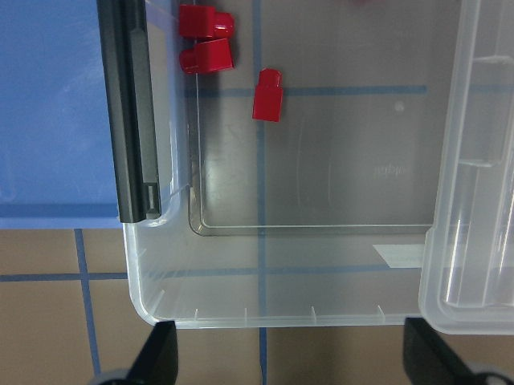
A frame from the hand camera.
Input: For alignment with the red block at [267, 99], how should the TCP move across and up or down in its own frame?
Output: To center the red block at [267, 99] on the tool axis, the gripper moves 0.2 inches to the left and 5.2 inches up.
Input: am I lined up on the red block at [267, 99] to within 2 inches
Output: no
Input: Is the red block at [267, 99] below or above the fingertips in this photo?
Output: The red block at [267, 99] appears above the fingertips in the photo.
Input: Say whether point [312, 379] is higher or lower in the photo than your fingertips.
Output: Point [312, 379] is lower in the photo.
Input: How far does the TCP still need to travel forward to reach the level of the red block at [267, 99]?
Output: The axial distance from the jaws to the red block at [267, 99] is 10.7 inches.
